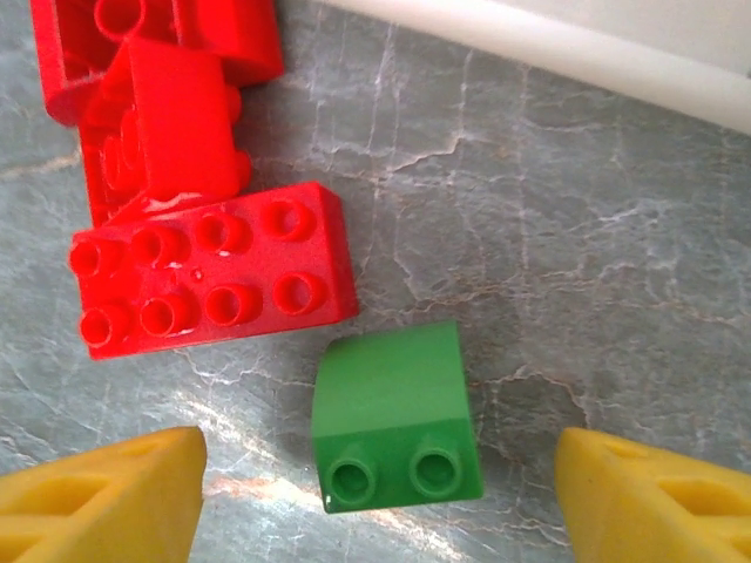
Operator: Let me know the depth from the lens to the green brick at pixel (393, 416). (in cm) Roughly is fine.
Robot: 9 cm
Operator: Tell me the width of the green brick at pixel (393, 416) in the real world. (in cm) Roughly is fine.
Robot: 3 cm
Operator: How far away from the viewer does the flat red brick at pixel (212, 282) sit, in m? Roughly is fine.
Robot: 0.10 m
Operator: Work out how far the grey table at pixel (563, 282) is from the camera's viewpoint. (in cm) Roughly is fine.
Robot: 11 cm
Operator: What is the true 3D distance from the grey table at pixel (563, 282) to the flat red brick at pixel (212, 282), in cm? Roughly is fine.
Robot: 8 cm
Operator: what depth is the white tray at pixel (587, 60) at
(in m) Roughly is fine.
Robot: 0.08 m
